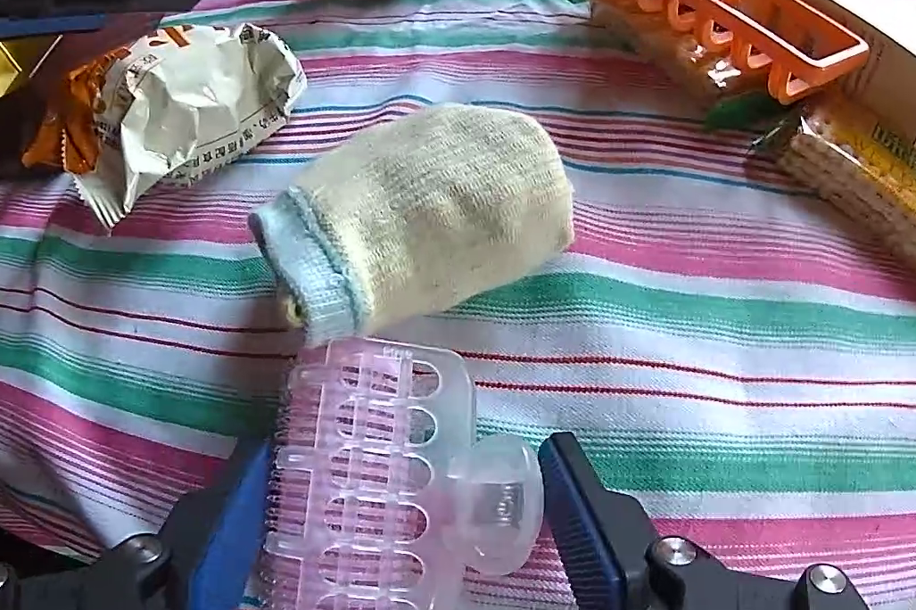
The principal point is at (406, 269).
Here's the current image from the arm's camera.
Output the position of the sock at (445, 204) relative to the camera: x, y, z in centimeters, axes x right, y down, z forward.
(0.8, -2.0, 11.8)

